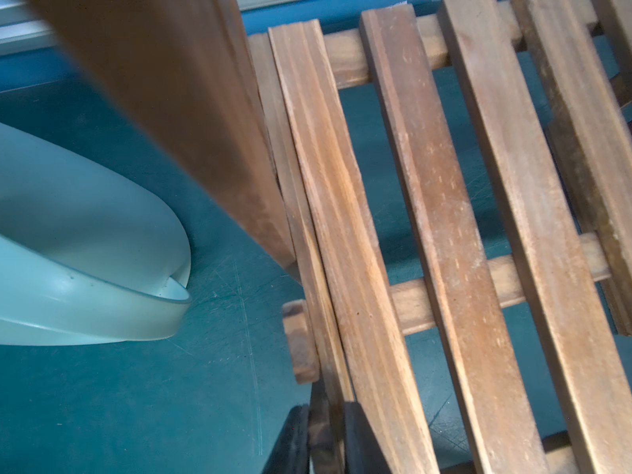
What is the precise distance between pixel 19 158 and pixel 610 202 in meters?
0.282

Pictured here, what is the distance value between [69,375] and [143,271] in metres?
0.132

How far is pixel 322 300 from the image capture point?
98 millimetres

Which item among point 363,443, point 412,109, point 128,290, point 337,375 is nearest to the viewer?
point 363,443

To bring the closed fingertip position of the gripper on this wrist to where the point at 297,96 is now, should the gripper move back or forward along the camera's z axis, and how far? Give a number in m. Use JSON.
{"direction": "forward", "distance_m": 0.022}

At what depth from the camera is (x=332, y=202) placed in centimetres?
10.6

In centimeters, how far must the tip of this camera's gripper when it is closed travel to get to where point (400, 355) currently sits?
3.0

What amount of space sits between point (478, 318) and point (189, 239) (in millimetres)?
234

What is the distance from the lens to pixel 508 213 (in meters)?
0.106

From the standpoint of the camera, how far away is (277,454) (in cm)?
6.7

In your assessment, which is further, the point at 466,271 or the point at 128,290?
the point at 128,290

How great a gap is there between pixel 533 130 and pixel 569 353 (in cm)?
8.5

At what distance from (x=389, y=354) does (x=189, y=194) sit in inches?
9.04

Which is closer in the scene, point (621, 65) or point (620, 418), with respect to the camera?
point (620, 418)

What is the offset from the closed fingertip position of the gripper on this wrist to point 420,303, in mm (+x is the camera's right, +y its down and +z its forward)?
(37, -30, 11)

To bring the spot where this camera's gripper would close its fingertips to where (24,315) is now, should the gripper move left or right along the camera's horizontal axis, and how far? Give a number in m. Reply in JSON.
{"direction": "left", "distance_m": 0.120}

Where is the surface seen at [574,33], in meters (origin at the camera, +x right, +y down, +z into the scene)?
(0.115, -0.084, 0.117)

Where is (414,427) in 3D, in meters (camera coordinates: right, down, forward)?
(0.035, 0.063, 0.089)

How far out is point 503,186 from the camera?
0.107 metres

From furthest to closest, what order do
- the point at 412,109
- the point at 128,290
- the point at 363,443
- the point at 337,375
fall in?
the point at 128,290 > the point at 412,109 > the point at 337,375 > the point at 363,443

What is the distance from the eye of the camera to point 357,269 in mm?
101

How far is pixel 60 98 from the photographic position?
0.899 ft

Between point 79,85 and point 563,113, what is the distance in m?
0.385

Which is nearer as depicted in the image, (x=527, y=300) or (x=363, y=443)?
(x=363, y=443)

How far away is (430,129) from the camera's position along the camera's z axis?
11.0 centimetres

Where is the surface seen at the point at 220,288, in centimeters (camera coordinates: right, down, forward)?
(-8.5, 4.4, 24.1)

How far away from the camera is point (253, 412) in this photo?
223 mm
